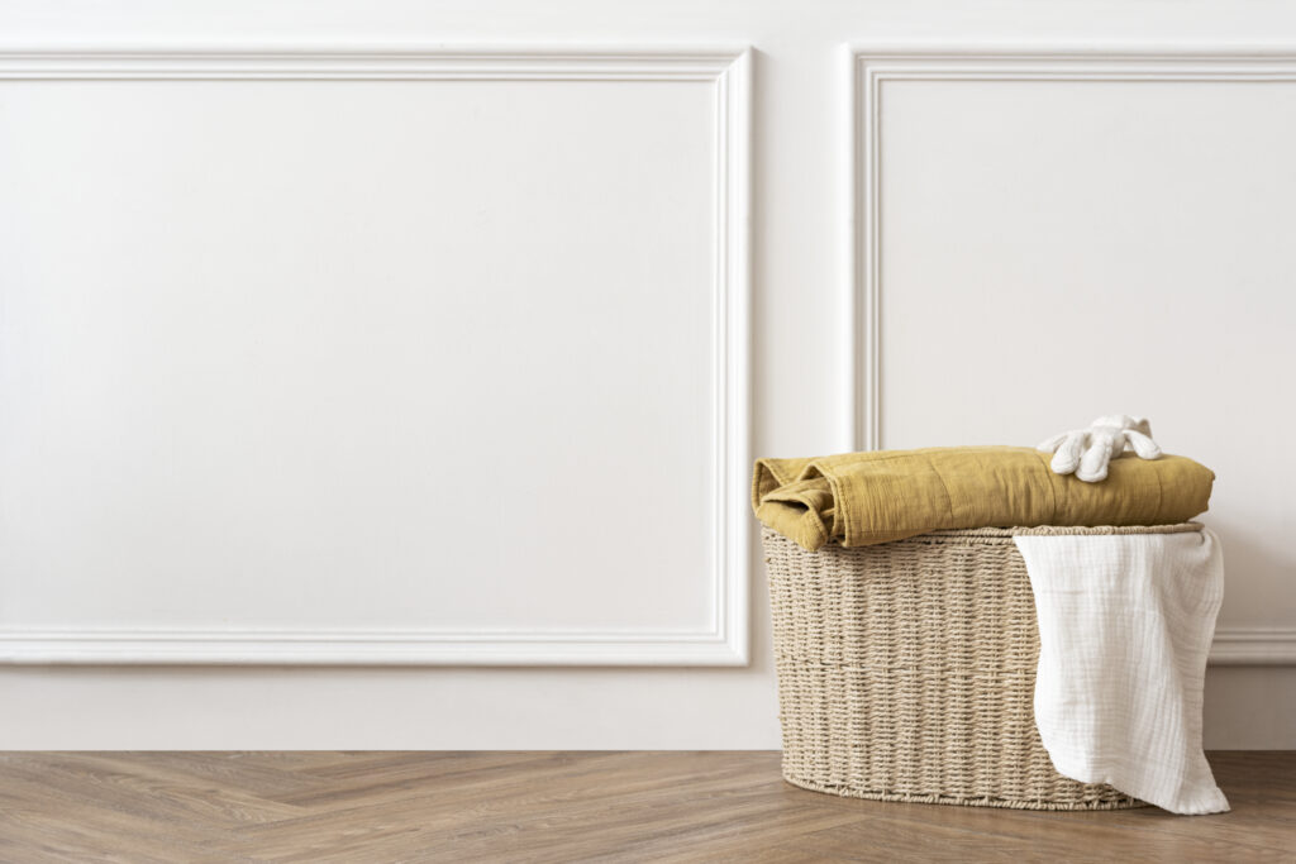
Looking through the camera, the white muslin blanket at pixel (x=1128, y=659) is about 2.02 metres away.
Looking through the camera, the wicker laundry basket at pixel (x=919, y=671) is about 2.11 metres away.
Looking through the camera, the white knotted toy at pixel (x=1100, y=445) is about 2.08 metres away.
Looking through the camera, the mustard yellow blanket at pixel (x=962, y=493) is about 2.06 metres away.
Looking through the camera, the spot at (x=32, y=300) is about 2.45 metres away.
